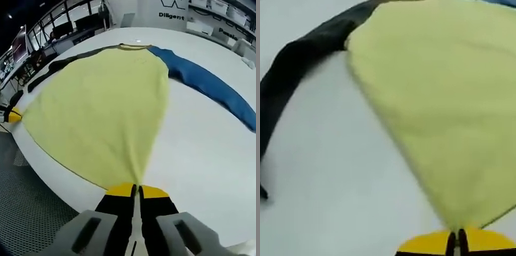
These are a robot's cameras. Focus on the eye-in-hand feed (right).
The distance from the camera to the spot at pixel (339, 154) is 16.7 cm.
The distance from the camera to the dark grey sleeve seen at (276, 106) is 21.3 cm.
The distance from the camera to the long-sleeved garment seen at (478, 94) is 18.6 cm.
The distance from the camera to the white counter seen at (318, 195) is 14.7 cm.
